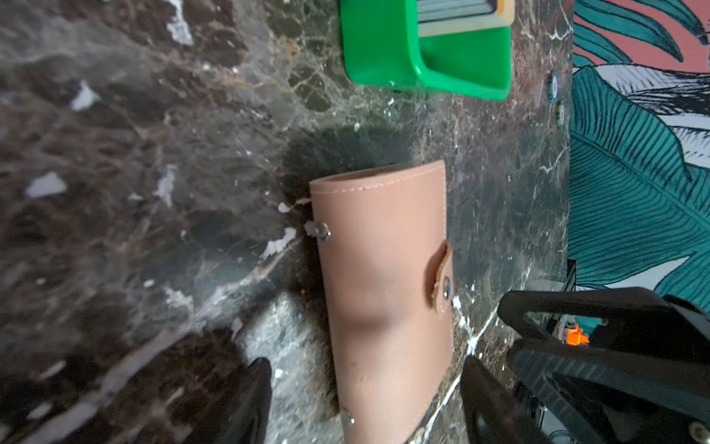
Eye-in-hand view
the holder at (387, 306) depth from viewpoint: 4.2 in
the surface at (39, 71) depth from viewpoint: 2.5 in
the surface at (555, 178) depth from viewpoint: 16.5 in
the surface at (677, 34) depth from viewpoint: 16.6 in
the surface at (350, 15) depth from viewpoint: 4.3 in
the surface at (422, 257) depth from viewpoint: 4.6 in
